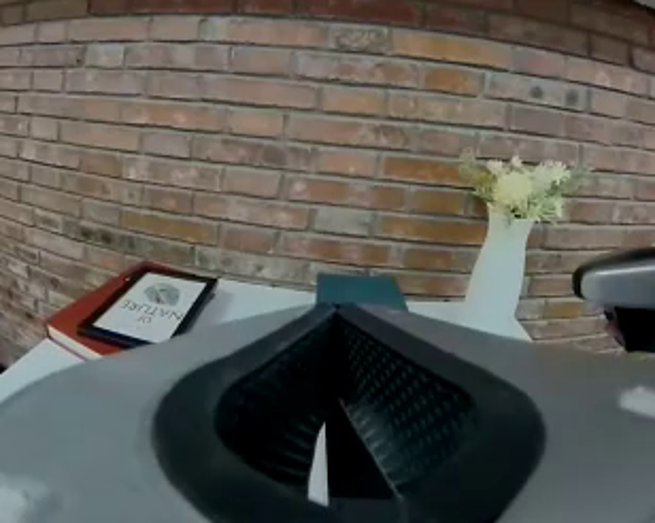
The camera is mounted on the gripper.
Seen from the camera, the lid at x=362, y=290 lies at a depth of 585 mm.
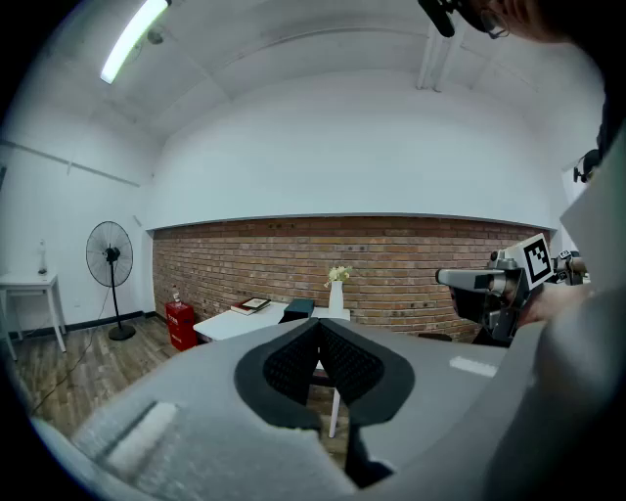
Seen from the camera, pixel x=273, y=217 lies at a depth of 1103 mm.
